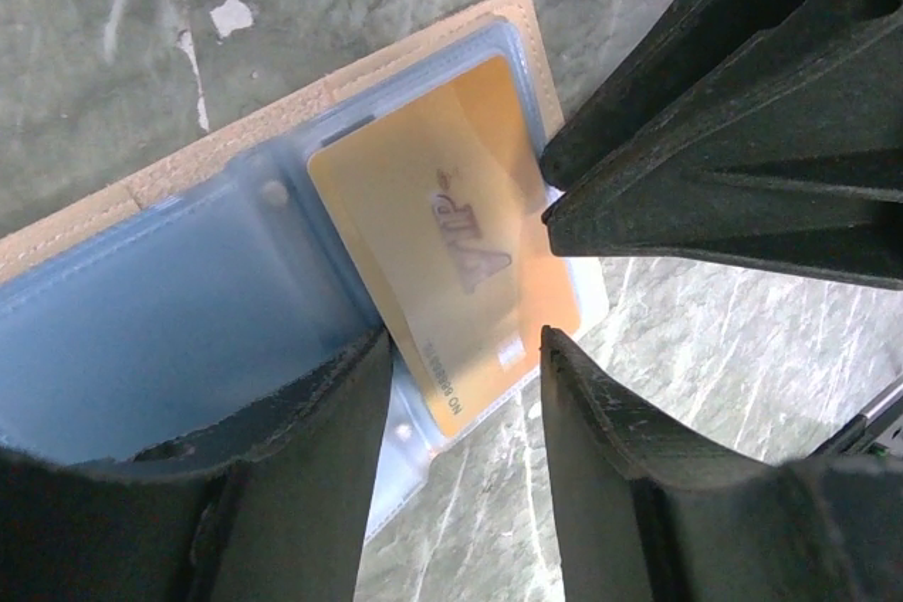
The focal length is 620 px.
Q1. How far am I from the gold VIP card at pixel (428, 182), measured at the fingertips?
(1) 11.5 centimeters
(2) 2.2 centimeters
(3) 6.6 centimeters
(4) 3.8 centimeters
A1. 4

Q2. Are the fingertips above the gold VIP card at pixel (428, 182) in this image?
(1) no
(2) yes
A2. 1

